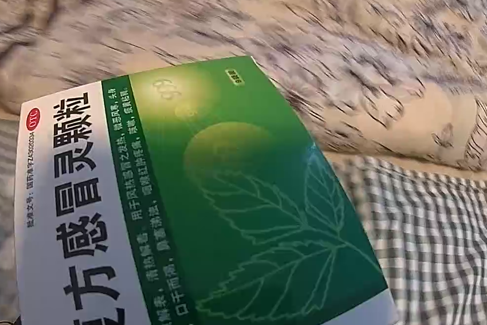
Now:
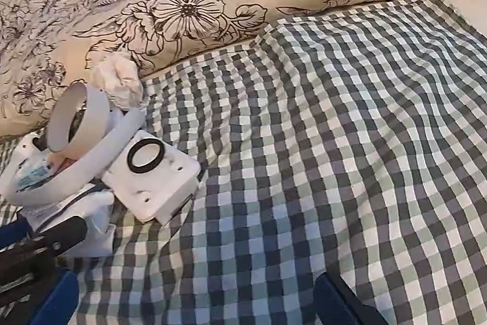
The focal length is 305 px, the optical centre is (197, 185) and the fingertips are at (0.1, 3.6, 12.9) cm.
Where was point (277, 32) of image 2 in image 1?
[366, 175]
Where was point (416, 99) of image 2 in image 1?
[450, 308]
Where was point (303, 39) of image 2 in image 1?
[386, 196]
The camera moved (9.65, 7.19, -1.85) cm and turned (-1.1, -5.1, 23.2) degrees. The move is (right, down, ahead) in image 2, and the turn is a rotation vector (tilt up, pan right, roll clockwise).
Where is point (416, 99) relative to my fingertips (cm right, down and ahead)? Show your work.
Same point in image 1: (450, 308)
Lens distortion: too large to triangulate
Estimated depth ≈ 18.9 cm
Right of the camera ≈ 17.4 cm
Down from the camera ≈ -6.8 cm
Offset = (right, down, depth) - fingertips = (17.4, -6.8, 18.9) - (0.1, 3.6, 12.9) = (17.3, -10.4, 6.0) cm
Would closing now pinch that exact spot? no
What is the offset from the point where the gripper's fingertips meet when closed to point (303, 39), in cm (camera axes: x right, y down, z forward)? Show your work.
Same point in image 1: (386, 196)
Lens distortion: too large to triangulate
Estimated depth ≈ 27.0 cm
Right of the camera ≈ 10.7 cm
Down from the camera ≈ -14.7 cm
Offset = (right, down, depth) - fingertips = (10.7, -14.7, 27.0) - (0.1, 3.6, 12.9) = (10.6, -18.3, 14.1) cm
Would closing now pinch that exact spot? no
